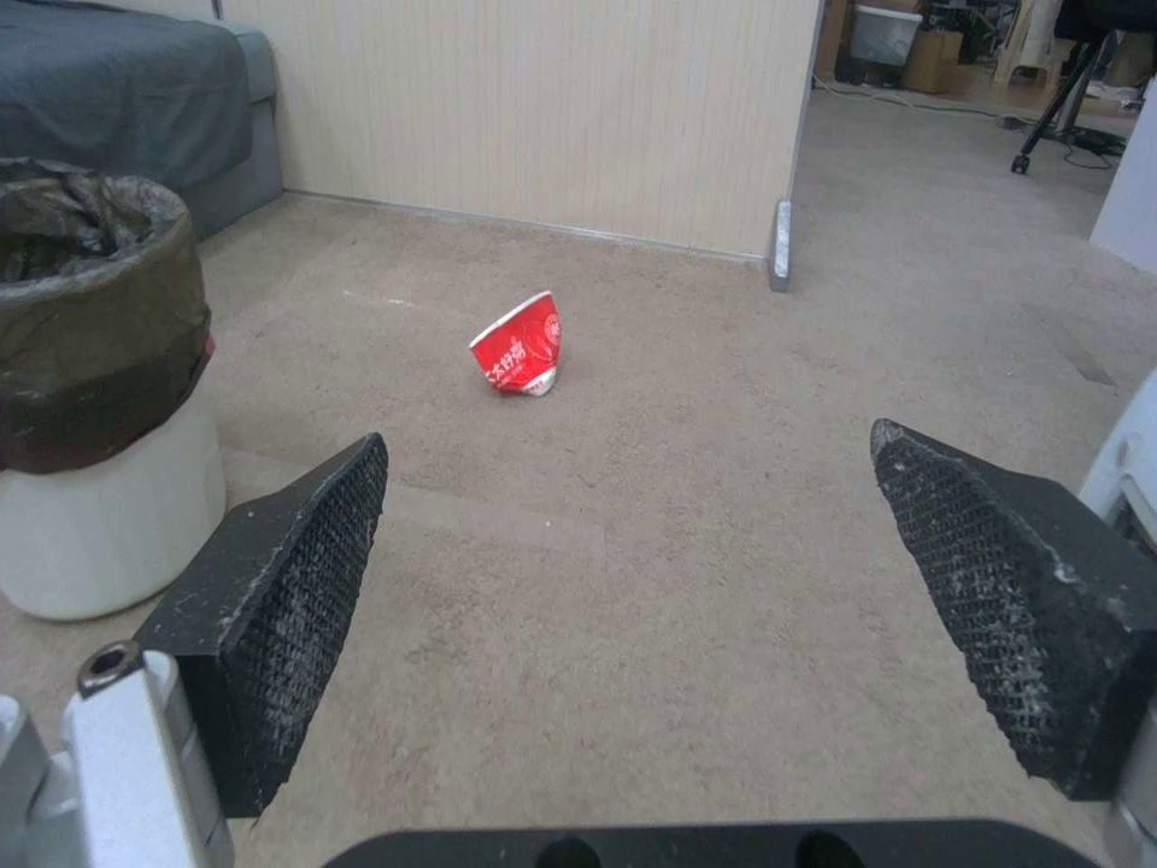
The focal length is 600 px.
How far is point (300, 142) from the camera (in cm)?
149.5
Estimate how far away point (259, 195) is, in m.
1.439
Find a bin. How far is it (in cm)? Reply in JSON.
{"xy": [110, 518], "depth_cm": 52.4}
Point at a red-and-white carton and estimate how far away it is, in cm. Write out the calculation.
Pixel: (521, 349)
Edge pixels: (486, 378), (561, 330)
Apparent span = √((561 - 486)² + (378 - 330)²) = 89 px
Physical span ≈ 14.0 cm
Distance = focal length · physical span / apparent span = 600 · 14.0 / 89 = 94.4 cm
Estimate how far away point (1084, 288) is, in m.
1.317
